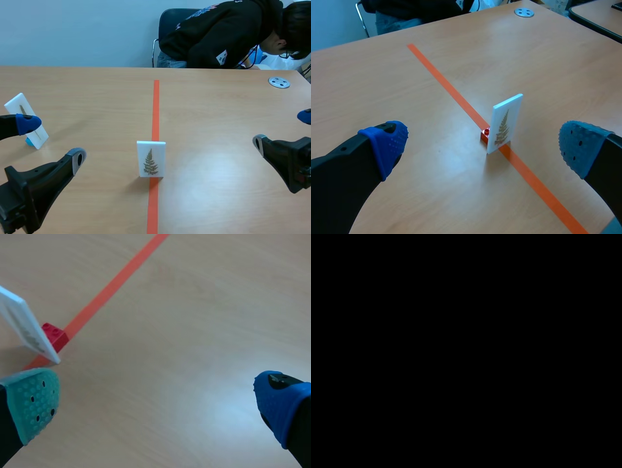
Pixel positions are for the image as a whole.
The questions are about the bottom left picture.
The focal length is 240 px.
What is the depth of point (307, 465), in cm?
8.5
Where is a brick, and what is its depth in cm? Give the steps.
Pixel: (54, 337)
Endpoints: (48, 323), (63, 346)
Size in the image = √((63 − 48)² + (346 − 323)²) = 27 px
True size ≈ 3.7 cm
Distance = focal length × true size ÷ size in the image = 240 × 3.7 ÷ 27 = 32.9 cm
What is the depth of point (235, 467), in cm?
28.5
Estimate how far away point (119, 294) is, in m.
0.38
